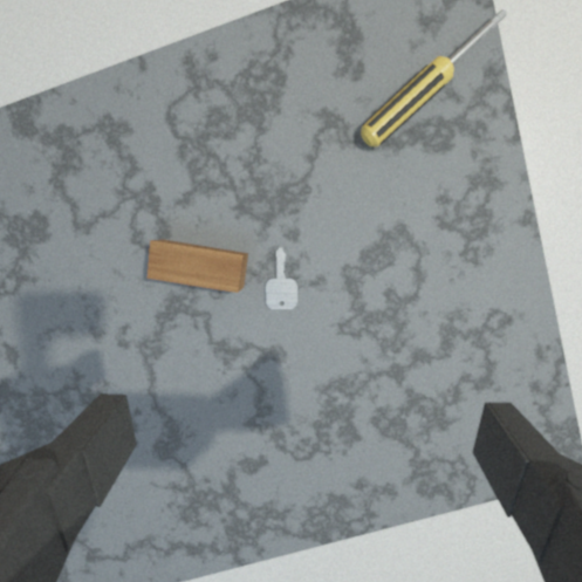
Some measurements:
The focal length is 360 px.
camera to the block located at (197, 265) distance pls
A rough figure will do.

The block located at (197, 265) sits about 0.25 m away.

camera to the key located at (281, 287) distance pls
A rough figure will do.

The key located at (281, 287) sits about 0.27 m away.

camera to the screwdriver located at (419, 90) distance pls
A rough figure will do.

The screwdriver located at (419, 90) sits about 0.23 m away.

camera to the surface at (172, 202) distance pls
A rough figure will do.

The surface at (172, 202) sits about 0.26 m away.

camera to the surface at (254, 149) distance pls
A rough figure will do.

The surface at (254, 149) sits about 0.26 m away.

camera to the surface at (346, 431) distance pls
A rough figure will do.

The surface at (346, 431) sits about 0.29 m away.

